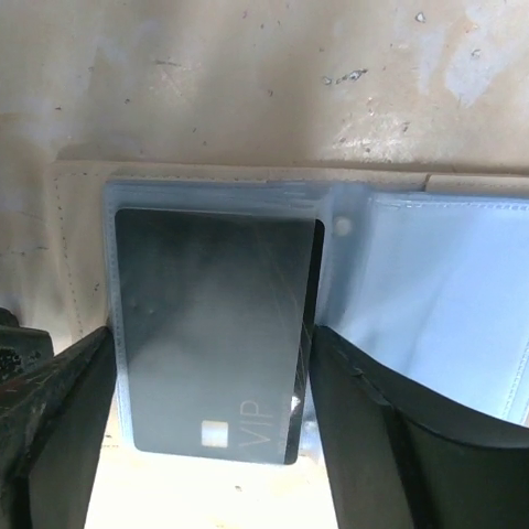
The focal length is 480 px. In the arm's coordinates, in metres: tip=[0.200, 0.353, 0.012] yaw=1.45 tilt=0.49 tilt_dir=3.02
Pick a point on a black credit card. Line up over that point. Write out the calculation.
Black credit card: at (217, 270)
Going straight down, the gripper lands at: (213, 333)
Offset right in the image ≈ 0.001 m
Offset up in the image ≈ 0.025 m
Image right, in the arm's axes = (cos(yaw), sin(yaw)) = (cos(1.45), sin(1.45)) = (0.121, 0.993)
Image up, in the arm's axes = (-sin(yaw), cos(yaw)) = (-0.993, 0.121)
Move = offset right × image right + offset up × image up = 0.001 × (0.121, 0.993) + 0.025 × (-0.993, 0.121) = (-0.025, 0.004) m
Target = tip + move = (0.200, 0.353) + (-0.025, 0.004) = (0.175, 0.357) m
Length of the move = √((-0.025)² + 0.004²) = 0.025 m
Lined up to begin with (within 0.02 m)? 0.025 ≥ 0.02, so no
